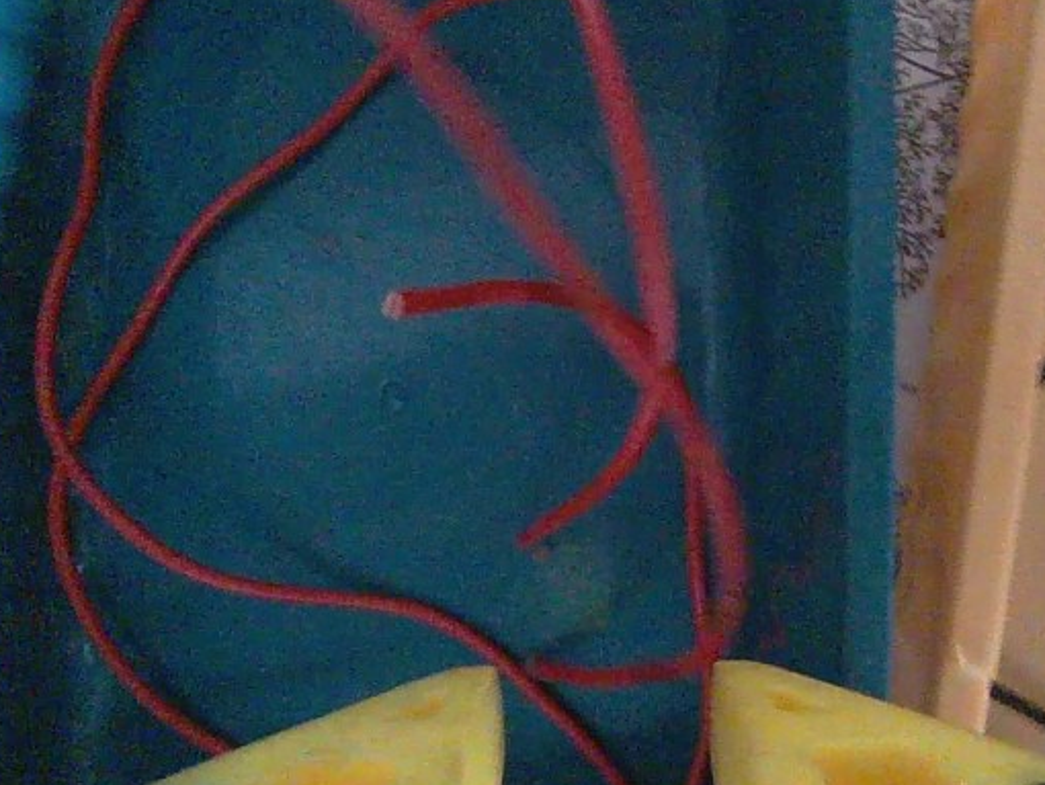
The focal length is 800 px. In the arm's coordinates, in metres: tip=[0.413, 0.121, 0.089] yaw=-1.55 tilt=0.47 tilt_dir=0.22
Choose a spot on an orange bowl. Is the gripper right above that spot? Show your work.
Orange bowl: at (1002, 320)
Where the gripper would land: (638, 587)
Error right in the picture ≈ 0.048 m
Error up in the picture ≈ 0.044 m
Picture right, in the arm's axes = (cos(yaw), sin(yaw)) = (cos(-1.55), sin(-1.55)) = (0.021, -1.000)
Picture up, in the arm's axes = (-sin(yaw), cos(yaw)) = (1.000, 0.021)
Move = error right · picture right + error up · picture up = 0.048 · (0.021, -1.000) + 0.044 · (1.000, 0.021) = (0.045, -0.047) m
Goal = tip + move = (0.413, 0.121) + (0.045, -0.047) = (0.458, 0.074) m
Length of the move = √(0.045² + (-0.047)²) = 0.065 m
Lined up (within 0.02 m)? 0.065 ≥ 0.02, so no
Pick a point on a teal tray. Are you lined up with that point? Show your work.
Teal tray: at (308, 218)
Where the gripper would land: (638, 587)
Error right in the picture ≈ -0.066 m
Error up in the picture ≈ 0.076 m
Picture right, in the arm's axes = (cos(yaw), sin(yaw)) = (cos(-1.55), sin(-1.55)) = (0.021, -1.000)
Picture up, in the arm's axes = (-sin(yaw), cos(yaw)) = (1.000, 0.021)
Move = error right · picture right + error up · picture up = -0.066 · (0.021, -1.000) + 0.076 · (1.000, 0.021) = (0.075, 0.068) m
Goal = tip + move = (0.413, 0.121) + (0.075, 0.068) = (0.488, 0.189) m
Length of the move = √(0.075² + 0.068²) = 0.101 m
Lined up (within 0.02 m)? 0.101 ≥ 0.02, so no
